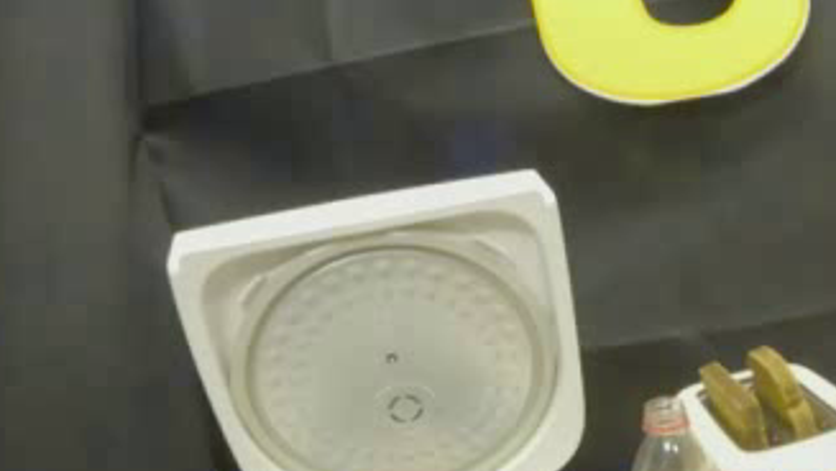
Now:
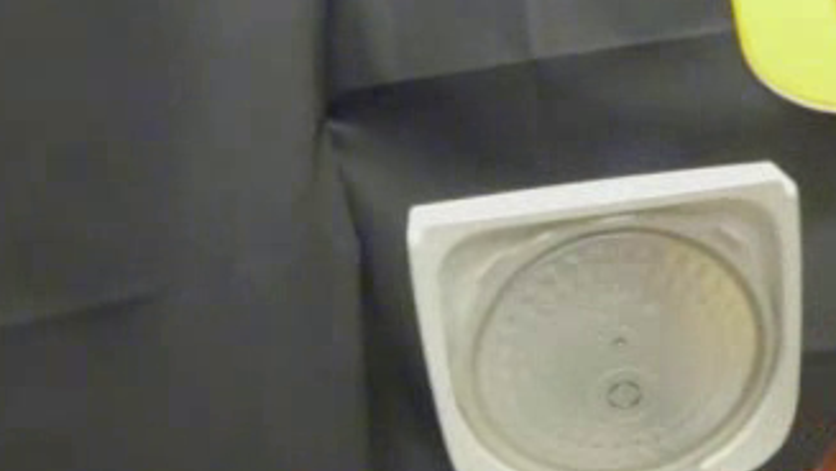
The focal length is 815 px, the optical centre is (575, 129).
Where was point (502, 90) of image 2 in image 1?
[307, 97]
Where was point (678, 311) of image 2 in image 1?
[448, 324]
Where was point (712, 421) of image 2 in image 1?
[500, 429]
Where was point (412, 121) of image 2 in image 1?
[225, 131]
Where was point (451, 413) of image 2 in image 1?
[236, 432]
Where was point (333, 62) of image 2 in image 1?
[145, 77]
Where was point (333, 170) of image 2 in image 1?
[151, 184]
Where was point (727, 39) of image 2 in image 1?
[527, 35]
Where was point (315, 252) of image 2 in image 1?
[133, 269]
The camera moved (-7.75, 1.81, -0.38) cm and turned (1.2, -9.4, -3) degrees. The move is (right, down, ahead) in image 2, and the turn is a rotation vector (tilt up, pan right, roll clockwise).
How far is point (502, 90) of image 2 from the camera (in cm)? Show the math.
Same point in image 1: (307, 97)
Lens distortion: too large to triangulate
Depth ≈ 104.5 cm
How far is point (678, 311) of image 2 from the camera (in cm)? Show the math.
Same point in image 1: (448, 324)
Lens distortion: too large to triangulate
Depth ≈ 55.6 cm
